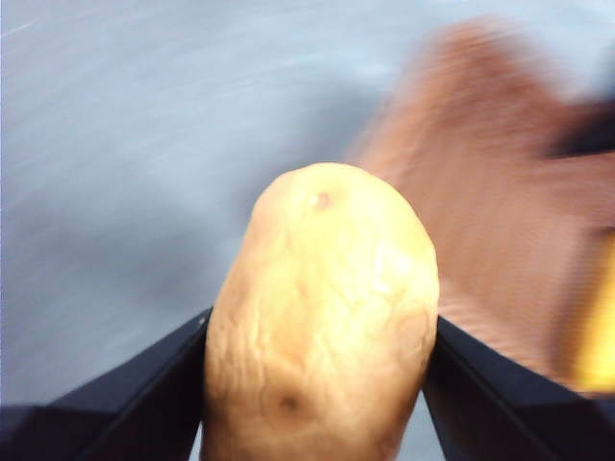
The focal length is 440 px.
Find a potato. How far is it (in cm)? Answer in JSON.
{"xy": [321, 333], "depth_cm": 8.2}
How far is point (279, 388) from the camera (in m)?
0.083
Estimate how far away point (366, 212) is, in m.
0.092
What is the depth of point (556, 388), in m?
0.084
